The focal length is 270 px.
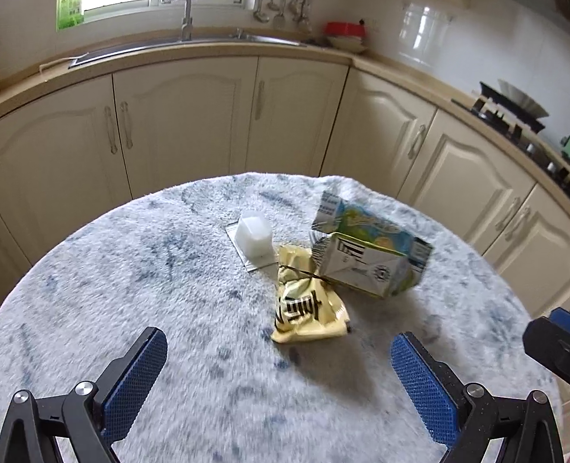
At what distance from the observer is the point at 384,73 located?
814mm

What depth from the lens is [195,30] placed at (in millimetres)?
903

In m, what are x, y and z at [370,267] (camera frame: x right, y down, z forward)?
(0.055, 0.023, 0.166)

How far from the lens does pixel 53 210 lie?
54.9 cm

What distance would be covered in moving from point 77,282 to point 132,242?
2.28 inches

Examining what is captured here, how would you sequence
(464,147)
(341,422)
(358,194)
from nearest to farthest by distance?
(341,422), (358,194), (464,147)

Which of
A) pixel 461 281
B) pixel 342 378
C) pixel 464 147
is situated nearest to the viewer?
pixel 342 378

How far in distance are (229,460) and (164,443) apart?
0.04 m

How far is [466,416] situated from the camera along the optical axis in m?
0.05

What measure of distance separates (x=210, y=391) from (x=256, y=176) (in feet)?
0.71

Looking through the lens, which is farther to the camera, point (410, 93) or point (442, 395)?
point (410, 93)

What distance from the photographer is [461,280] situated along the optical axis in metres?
0.23

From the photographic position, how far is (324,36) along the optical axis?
4.201 ft

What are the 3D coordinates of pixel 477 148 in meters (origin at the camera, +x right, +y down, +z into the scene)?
(0.604, -0.274, 0.662)

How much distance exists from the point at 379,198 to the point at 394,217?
31 millimetres

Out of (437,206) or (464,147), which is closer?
(464,147)

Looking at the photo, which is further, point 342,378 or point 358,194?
point 358,194

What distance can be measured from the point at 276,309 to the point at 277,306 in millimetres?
12

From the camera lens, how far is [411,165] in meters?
0.89

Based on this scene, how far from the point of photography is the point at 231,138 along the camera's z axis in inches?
32.86

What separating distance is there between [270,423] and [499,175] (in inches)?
35.13

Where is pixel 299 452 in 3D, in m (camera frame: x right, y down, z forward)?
(0.009, 0.120, 0.111)

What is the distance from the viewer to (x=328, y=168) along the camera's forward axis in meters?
1.23
